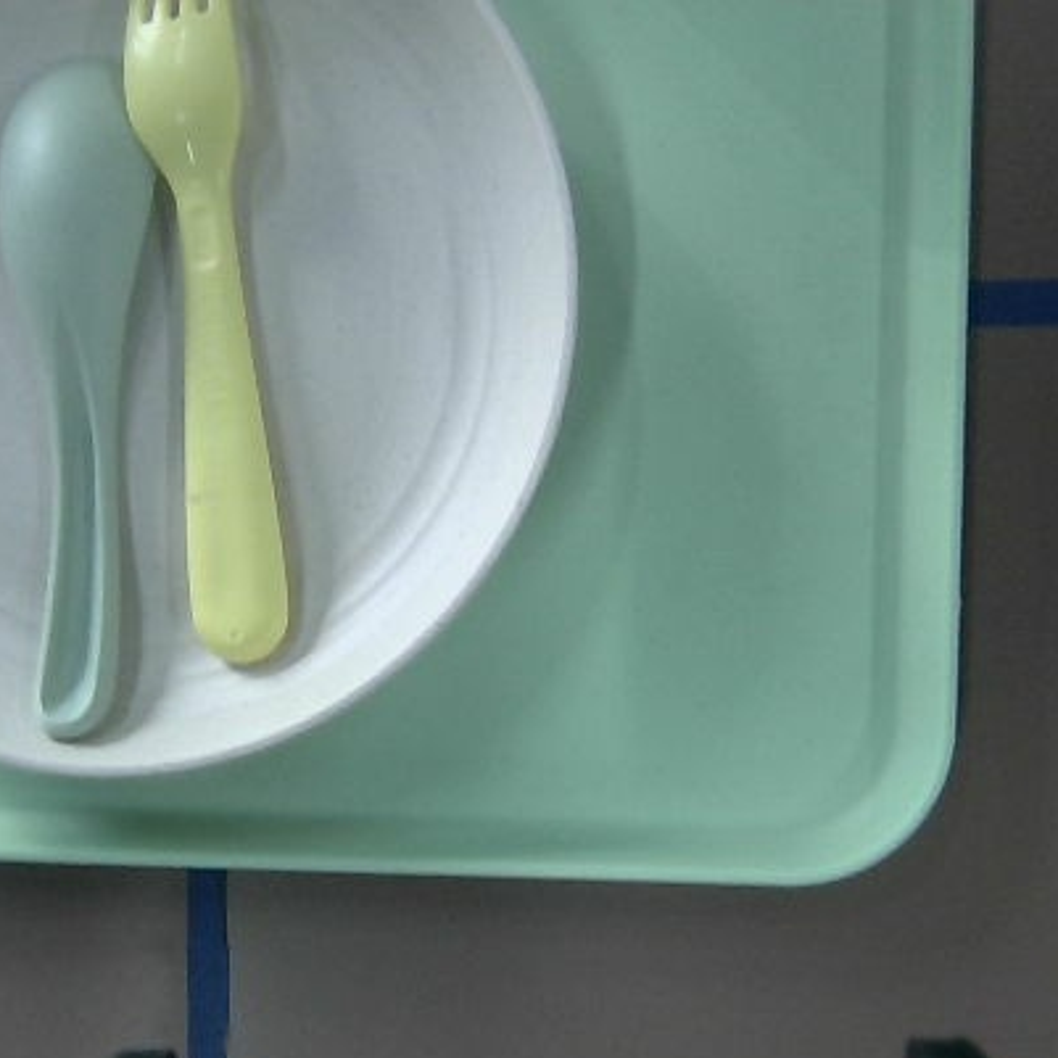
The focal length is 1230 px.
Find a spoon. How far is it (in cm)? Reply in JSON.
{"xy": [77, 183], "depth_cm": 26.3}
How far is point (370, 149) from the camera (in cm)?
27.1
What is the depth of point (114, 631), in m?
0.27
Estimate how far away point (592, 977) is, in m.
0.28
